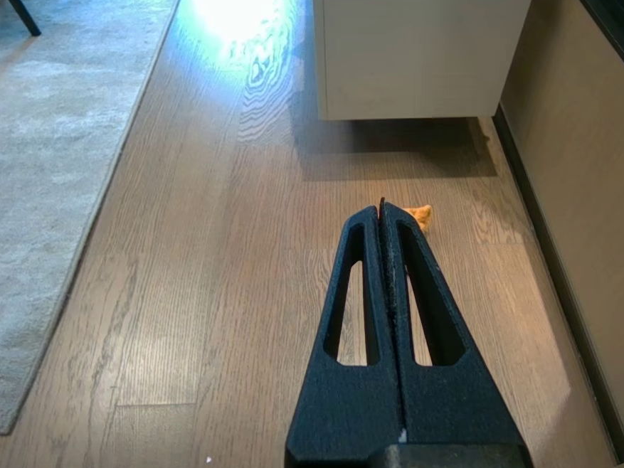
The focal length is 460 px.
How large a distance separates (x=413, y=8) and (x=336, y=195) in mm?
396

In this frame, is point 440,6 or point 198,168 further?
point 198,168

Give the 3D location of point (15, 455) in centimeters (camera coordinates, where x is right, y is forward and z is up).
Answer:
(-45.2, 70.6, -33.8)

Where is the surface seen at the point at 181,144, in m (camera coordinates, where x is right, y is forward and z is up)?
(-0.319, 1.122, 0.217)

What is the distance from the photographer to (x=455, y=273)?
856 millimetres

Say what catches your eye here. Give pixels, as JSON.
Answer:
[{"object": "cloth", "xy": [419, 215]}]

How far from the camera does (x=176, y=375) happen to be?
0.77 meters

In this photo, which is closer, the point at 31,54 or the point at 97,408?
the point at 97,408

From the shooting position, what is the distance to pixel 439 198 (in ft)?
3.22

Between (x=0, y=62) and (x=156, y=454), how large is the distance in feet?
4.14

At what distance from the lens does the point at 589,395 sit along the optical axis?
27.73 inches

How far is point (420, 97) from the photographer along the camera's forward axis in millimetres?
937

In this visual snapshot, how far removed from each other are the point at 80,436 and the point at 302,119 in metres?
0.82

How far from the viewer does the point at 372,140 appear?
3.628ft

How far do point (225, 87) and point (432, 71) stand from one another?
60.7cm

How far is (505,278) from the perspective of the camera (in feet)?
2.78

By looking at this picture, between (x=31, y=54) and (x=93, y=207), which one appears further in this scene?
(x=31, y=54)

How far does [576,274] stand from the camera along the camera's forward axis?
0.75 meters
